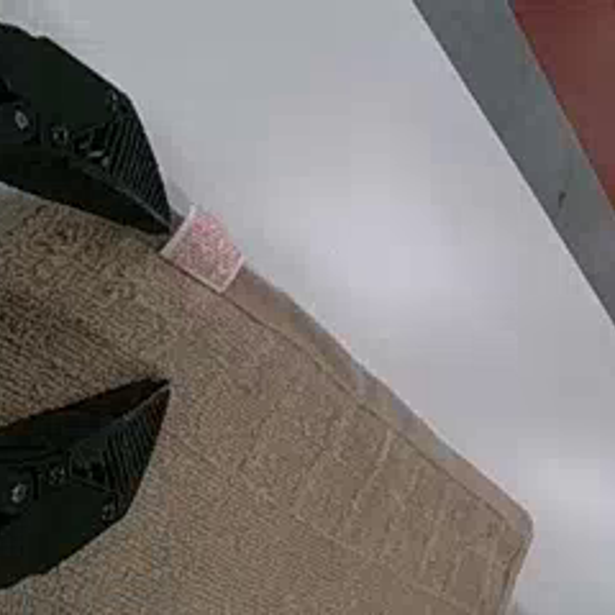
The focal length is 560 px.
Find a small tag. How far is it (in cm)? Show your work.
Location: (206, 247)
Opposite edges: (178, 229), (236, 271)
Apparent span = sqrt((236 - 178)^2 + (271 - 229)^2) = 72 px
True span: about 2.6 cm
Depth = focal length * true span / apparent span = 560 * 2.6 / 72 = 20.2 cm
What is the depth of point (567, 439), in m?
0.397
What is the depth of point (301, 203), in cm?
24.5
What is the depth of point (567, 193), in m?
2.178
